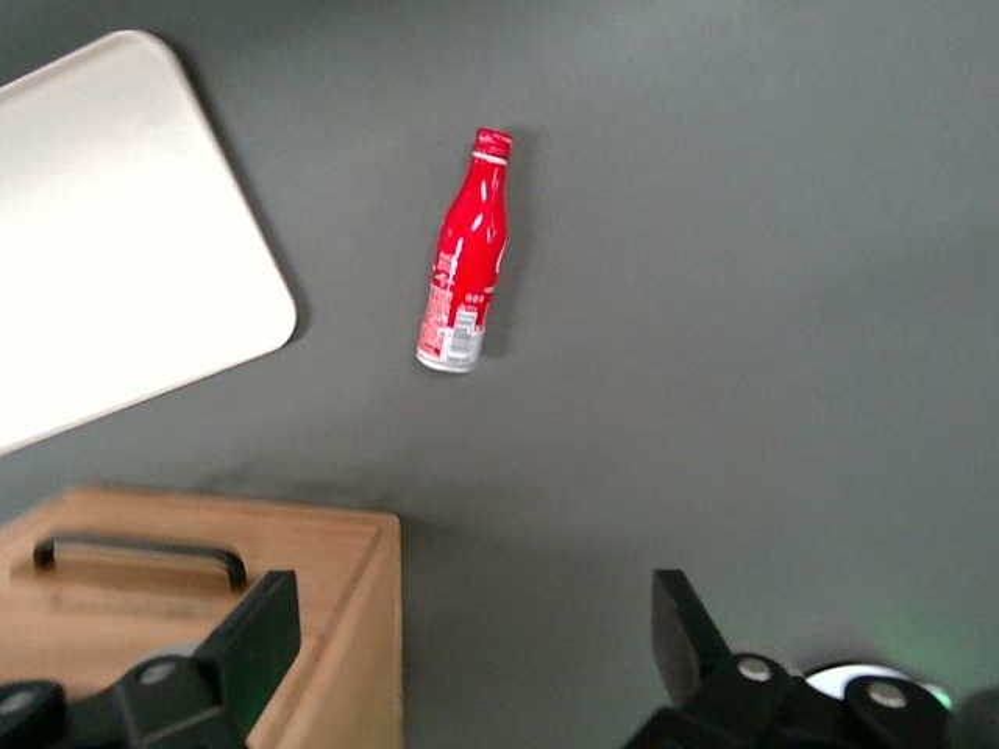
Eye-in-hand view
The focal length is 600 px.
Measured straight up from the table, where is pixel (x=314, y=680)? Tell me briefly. Its height is 198 millimetres.
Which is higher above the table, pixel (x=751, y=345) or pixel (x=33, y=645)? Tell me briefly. Pixel (x=33, y=645) is higher.
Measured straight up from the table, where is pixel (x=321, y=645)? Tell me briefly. Its height is 168 millimetres.
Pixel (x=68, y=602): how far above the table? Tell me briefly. It's 156 millimetres up.
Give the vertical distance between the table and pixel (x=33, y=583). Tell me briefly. It's 140 millimetres up.
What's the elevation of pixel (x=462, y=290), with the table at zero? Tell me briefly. It's 49 millimetres up.
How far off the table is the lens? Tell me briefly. The camera is at 510 millimetres.
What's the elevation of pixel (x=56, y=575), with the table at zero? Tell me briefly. It's 128 millimetres up.
